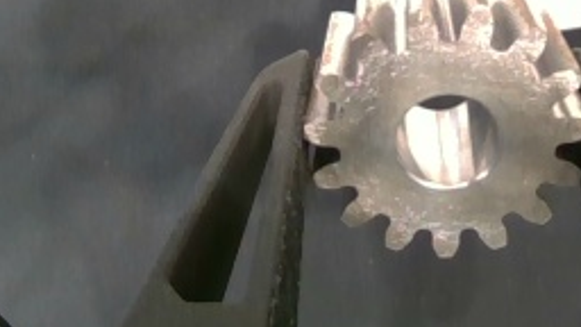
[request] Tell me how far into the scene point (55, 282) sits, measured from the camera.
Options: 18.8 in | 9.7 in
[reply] 9.7 in
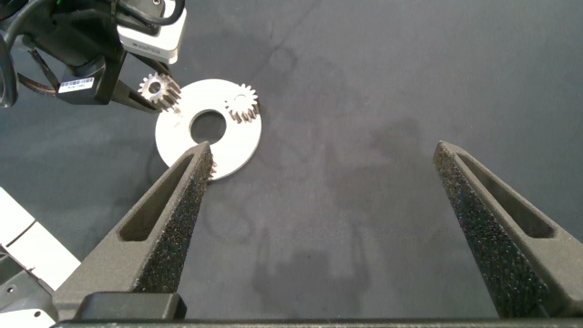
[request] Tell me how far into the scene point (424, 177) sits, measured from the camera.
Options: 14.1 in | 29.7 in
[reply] 14.1 in
